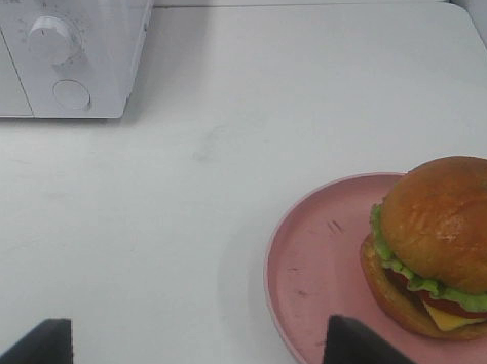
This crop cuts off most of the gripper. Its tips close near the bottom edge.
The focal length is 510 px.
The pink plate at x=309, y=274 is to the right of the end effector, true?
Yes.
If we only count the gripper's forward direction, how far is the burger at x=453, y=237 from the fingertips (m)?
0.178 metres.
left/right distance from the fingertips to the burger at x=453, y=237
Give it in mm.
Right: 156 millimetres.
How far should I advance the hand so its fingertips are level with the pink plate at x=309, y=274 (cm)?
25.5 centimetres.
